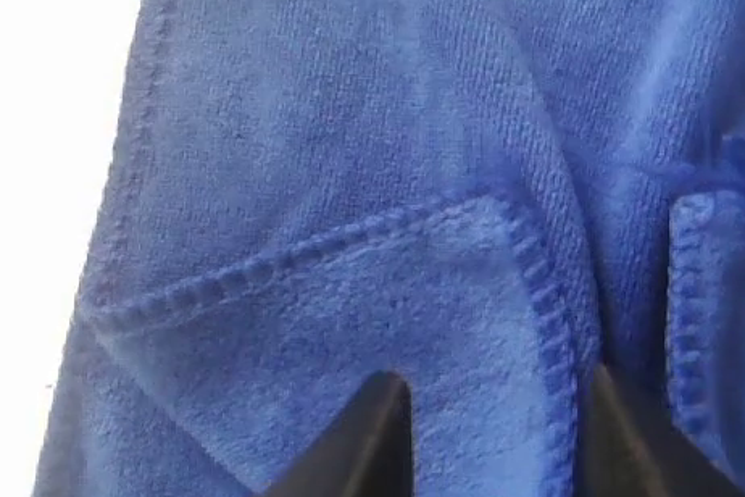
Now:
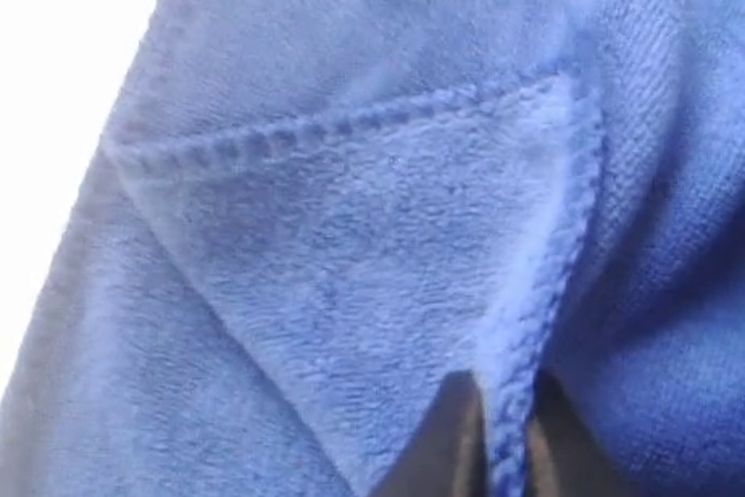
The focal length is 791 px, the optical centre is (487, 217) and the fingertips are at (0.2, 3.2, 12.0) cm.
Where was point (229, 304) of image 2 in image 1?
[206, 433]
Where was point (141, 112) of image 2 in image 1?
[107, 274]
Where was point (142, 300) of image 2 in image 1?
[134, 440]
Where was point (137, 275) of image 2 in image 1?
[126, 418]
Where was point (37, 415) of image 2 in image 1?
out of view
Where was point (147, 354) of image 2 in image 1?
[147, 488]
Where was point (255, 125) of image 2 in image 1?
[208, 270]
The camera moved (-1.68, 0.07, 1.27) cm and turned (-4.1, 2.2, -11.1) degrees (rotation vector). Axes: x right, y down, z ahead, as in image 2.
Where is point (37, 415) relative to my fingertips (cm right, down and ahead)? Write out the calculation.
Match in image 1: out of view, so can't triangulate
Estimated depth ~ 13.6 cm
Right of the camera ~ -7.6 cm
Down from the camera ~ 3.3 cm
From the fingertips = (right, down, depth) - fingertips = (-7.6, 3.3, 13.6) - (0.2, 3.2, 12.0) = (-7.8, 0.1, 1.6) cm
Between the fingers? no
